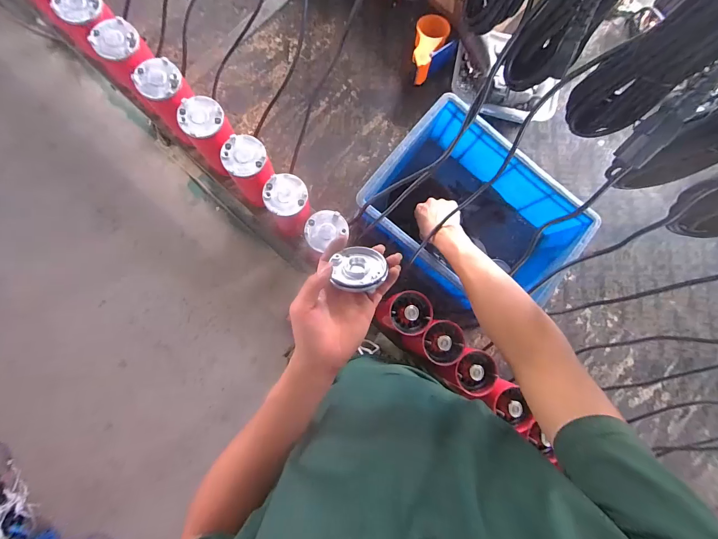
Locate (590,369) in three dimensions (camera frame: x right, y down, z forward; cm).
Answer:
(56.8, 24.5, 75.3)

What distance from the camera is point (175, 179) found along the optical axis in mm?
1506

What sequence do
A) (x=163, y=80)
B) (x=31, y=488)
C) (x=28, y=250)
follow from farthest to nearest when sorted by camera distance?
(x=28, y=250) > (x=31, y=488) > (x=163, y=80)

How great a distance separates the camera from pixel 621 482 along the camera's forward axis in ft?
0.83

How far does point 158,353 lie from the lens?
145.1 centimetres

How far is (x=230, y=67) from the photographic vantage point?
729 millimetres

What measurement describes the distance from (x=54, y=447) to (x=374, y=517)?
188.6 cm

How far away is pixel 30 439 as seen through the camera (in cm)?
138.5

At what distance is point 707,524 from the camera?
0.22 m

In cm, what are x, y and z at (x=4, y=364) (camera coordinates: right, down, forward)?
(-169.1, 45.2, 146.9)

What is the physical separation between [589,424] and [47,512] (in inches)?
82.29

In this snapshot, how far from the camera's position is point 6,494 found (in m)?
1.30

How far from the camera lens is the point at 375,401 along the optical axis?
0.42 m

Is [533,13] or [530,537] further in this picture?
[533,13]

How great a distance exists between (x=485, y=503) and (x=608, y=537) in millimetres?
83

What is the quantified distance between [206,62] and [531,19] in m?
0.71

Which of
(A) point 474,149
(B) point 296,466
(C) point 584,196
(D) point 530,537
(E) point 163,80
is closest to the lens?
(D) point 530,537

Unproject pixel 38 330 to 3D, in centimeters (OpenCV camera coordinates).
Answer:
(-155.7, 29.6, 149.4)

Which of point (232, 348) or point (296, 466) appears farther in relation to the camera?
point (232, 348)

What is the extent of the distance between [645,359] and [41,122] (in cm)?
251.1

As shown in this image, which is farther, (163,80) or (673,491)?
(163,80)

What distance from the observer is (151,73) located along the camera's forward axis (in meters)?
0.54

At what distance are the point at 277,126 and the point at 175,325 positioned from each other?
1165 mm
